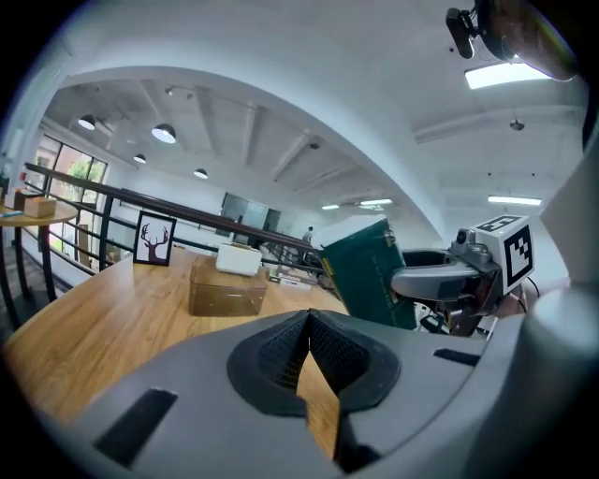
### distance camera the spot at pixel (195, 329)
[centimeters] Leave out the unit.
25.1

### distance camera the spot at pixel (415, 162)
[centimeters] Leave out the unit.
207.9

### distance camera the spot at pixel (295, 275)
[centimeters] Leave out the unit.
79.1

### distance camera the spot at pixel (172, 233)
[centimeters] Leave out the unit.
45.3

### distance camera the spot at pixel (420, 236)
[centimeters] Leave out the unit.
390.4

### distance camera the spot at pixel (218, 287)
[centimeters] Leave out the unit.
32.9

